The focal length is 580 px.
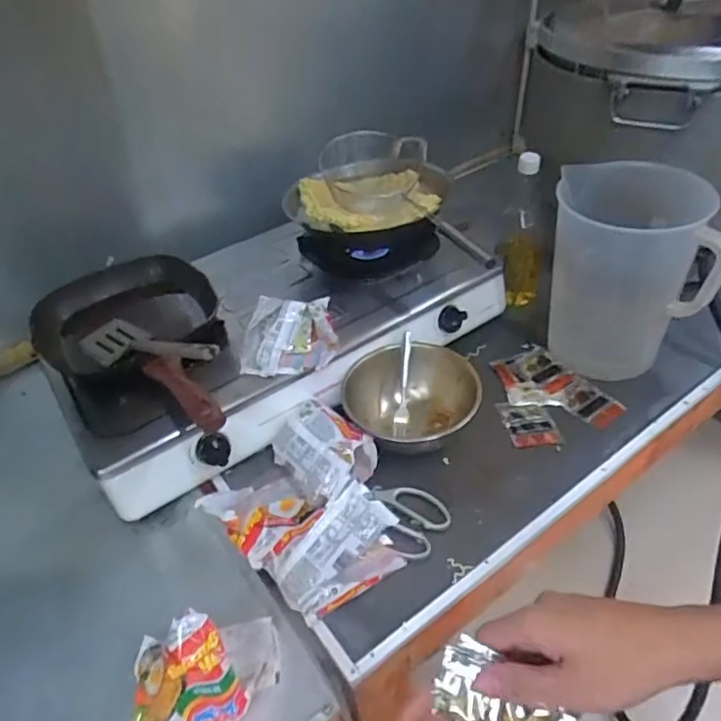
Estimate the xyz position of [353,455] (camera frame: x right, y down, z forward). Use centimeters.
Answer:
(-0.9, 12.1, 73.9)

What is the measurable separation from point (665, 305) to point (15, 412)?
40.06 inches

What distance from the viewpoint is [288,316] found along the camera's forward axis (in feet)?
2.794

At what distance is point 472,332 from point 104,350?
1.880 feet

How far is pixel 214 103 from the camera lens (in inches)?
50.23

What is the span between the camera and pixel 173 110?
1.291 meters

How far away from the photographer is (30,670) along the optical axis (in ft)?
2.159

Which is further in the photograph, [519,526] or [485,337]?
[485,337]

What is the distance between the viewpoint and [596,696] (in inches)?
14.03

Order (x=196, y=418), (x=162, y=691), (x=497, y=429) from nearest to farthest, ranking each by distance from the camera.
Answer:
(x=162, y=691), (x=196, y=418), (x=497, y=429)

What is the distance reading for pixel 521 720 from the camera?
0.381 m

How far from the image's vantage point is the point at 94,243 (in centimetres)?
132.2

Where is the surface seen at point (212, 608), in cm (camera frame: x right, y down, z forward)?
(-17.5, 29.3, 68.4)

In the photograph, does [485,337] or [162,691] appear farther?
[485,337]

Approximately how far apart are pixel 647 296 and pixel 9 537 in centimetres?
94.1

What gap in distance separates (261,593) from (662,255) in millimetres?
648

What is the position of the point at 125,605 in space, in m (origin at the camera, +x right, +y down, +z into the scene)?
(-0.285, 0.298, 0.702)

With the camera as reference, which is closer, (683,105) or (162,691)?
(162,691)

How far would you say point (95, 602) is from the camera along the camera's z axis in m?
0.708

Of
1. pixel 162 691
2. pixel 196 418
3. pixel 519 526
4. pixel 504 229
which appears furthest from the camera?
pixel 504 229

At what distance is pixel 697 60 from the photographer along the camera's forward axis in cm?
73.7

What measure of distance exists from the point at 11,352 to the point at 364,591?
0.803 metres

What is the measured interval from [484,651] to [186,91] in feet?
4.076
